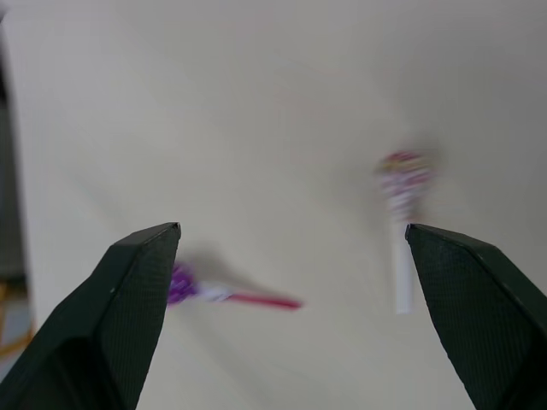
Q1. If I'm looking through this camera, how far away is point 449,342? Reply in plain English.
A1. About 80 mm from the camera.

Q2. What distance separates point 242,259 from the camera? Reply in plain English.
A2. 208 mm, roughly.

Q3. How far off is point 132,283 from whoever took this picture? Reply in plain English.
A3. Close to 68 mm.

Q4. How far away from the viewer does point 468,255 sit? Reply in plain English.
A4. Point 468,255 sits about 73 mm away.

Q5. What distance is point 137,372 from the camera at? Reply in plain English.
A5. It's about 71 mm away.

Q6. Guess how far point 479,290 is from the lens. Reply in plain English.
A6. Maybe 69 mm.

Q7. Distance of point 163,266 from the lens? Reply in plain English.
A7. 87 mm from the camera.

